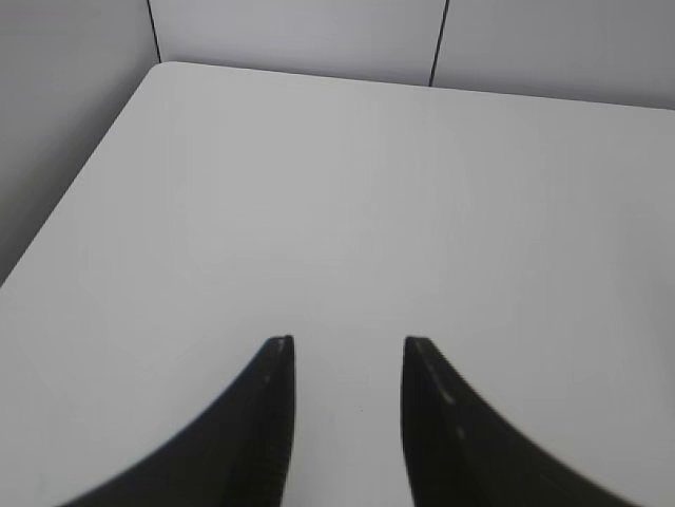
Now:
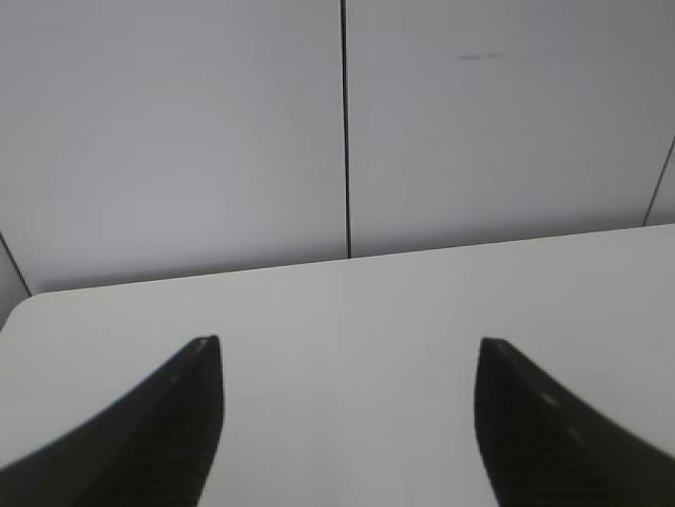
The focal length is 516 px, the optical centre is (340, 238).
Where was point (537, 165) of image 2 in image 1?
out of view
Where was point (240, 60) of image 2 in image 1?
out of view
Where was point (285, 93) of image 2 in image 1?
out of view
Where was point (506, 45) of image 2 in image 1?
out of view
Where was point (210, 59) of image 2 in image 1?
out of view
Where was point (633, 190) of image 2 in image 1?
out of view
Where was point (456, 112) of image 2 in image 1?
out of view
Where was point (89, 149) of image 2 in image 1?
out of view
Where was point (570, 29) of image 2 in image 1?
out of view
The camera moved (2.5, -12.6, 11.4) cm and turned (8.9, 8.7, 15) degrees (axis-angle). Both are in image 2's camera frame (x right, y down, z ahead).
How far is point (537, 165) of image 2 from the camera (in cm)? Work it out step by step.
Same point in image 1: out of view, so can't triangulate
Estimated depth ≈ 58.0 cm
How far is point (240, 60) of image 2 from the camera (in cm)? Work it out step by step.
Same point in image 1: out of view, so can't triangulate
Estimated depth ≈ 47.5 cm
